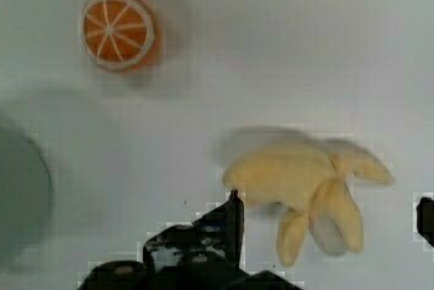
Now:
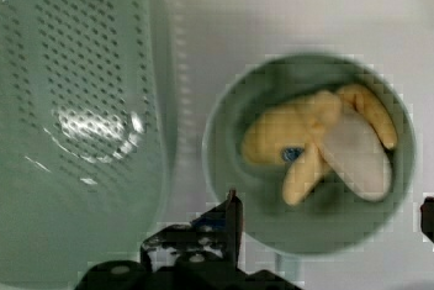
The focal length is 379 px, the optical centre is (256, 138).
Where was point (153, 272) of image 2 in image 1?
on the gripper
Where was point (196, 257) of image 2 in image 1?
on the gripper
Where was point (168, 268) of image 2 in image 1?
on the gripper
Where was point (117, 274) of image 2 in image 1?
on the gripper
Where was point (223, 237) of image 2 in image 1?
on the gripper
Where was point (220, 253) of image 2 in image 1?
on the gripper
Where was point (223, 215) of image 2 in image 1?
on the gripper
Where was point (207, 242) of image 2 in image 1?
on the gripper
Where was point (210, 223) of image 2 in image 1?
on the gripper
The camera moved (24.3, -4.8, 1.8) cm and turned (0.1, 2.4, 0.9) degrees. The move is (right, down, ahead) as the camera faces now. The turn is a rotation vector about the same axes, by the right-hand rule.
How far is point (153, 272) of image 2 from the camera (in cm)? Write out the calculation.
Match in image 1: it moves with the camera, so can't triangulate
Estimated depth ≈ 10.4 cm
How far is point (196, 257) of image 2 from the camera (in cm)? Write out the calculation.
Match in image 1: it moves with the camera, so can't triangulate
Estimated depth ≈ 10.1 cm
